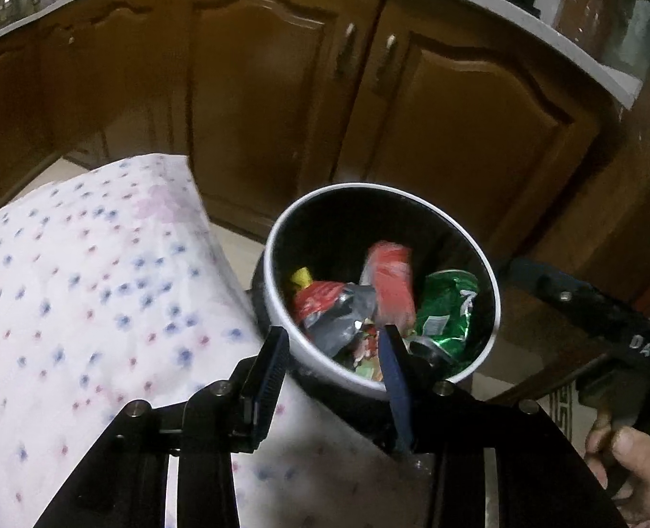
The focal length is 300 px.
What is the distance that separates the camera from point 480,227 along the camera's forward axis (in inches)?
23.02

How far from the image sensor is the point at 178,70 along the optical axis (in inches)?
20.35

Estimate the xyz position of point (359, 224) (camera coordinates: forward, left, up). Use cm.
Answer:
(30.7, -3.7, 4.2)

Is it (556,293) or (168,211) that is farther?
(168,211)

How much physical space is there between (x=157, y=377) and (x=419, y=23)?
56.0cm

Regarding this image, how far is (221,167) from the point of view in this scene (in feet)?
2.292

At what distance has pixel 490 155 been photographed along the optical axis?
0.465 metres

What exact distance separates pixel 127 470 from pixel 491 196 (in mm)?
643

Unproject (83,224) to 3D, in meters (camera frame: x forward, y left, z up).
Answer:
(0.213, 0.233, 0.037)

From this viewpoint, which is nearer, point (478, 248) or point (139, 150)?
point (478, 248)

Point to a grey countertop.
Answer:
(558,39)

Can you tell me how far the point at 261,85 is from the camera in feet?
1.666

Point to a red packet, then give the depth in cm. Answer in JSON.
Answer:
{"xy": [390, 279], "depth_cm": 24.5}

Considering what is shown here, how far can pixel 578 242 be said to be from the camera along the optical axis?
0.450 meters

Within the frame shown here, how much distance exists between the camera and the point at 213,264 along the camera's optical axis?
0.237 m

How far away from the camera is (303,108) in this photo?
0.522m

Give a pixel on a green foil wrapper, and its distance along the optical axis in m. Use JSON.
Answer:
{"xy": [448, 313], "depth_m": 0.229}

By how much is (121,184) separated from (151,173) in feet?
0.125

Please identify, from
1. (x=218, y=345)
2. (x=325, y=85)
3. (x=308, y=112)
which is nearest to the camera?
(x=218, y=345)

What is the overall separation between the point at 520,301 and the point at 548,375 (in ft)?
1.088
